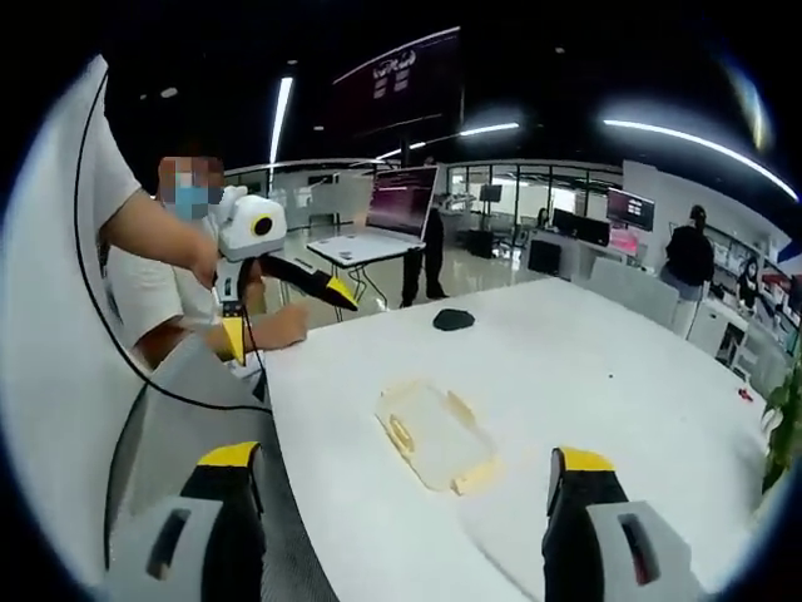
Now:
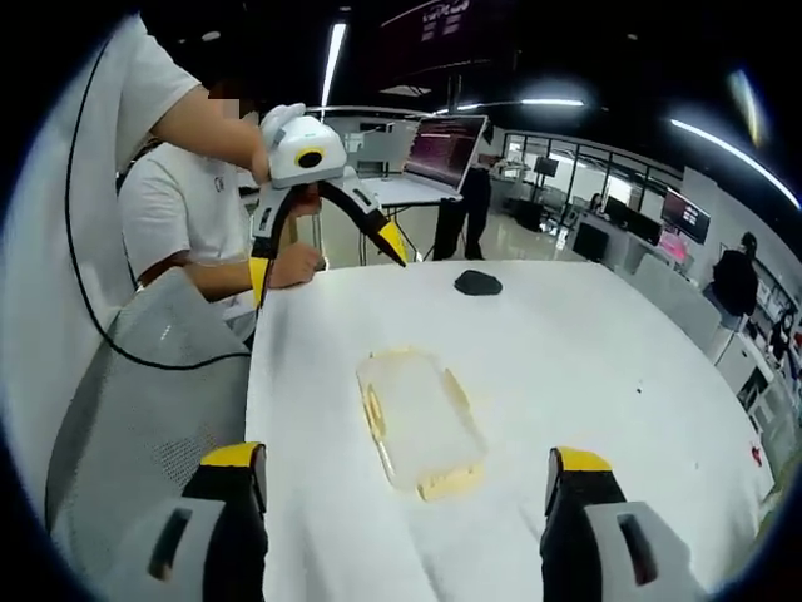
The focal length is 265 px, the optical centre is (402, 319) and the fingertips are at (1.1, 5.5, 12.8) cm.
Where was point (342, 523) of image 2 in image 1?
[398, 529]
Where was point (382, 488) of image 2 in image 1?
[421, 492]
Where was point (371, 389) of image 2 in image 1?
[393, 418]
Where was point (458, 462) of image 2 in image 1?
[477, 461]
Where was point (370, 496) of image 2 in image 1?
[414, 501]
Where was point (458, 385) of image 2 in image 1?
[461, 403]
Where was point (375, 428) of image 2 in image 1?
[403, 448]
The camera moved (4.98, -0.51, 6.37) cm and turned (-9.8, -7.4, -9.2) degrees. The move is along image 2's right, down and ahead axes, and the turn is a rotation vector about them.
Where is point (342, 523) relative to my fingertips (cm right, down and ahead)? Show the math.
Match in image 1: (398, 529)
Lens distortion: too large to triangulate
Depth by eye: about 18.1 cm
Right of the camera: about -5.3 cm
Down from the camera: about 18.3 cm
Offset = (right, down, depth) - fingertips = (-5.3, 18.3, 18.1) - (1.1, 5.5, 12.8) = (-6.4, 12.8, 5.3) cm
Between the fingers? no
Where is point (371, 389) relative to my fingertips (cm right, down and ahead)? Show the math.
Match in image 1: (393, 418)
Lens distortion: small
With the camera's turn undone = (393, 418) rotated by (9.8, 7.4, 9.2) degrees = (415, 369)
Disparity in x = 415 - 371 = 44 px
Pixels from centre = 415 - 402 = 13 px
Depth = (focal length * move right - pixels from centre * move ahead) / disparity = (265 * 4.98 - 13 * 6.37) / 44 = (1319.7 - 82.81) / 44 = 1236.89 / 44 = 28.1 cm
Right of the camera: about -3.3 cm
Down from the camera: about 7.7 cm
Offset = (right, down, depth) - fingertips = (-3.3, 7.7, 28.1) - (1.1, 5.5, 12.8) = (-4.4, 2.2, 15.3) cm
Between the fingers? no
